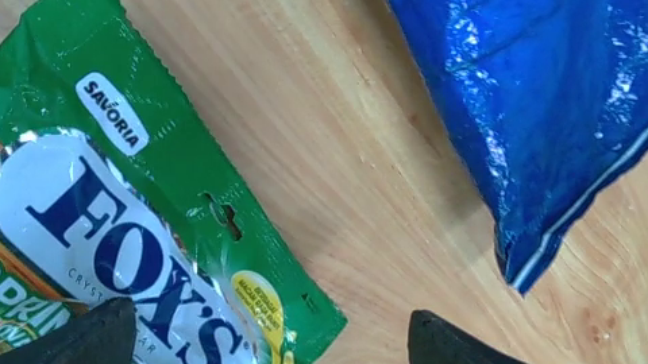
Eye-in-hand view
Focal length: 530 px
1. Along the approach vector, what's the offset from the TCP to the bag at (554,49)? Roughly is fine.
Approximately 67 millimeters.
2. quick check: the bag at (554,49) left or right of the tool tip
Hmm, right.
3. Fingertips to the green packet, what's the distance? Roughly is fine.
The gap is 64 millimeters.
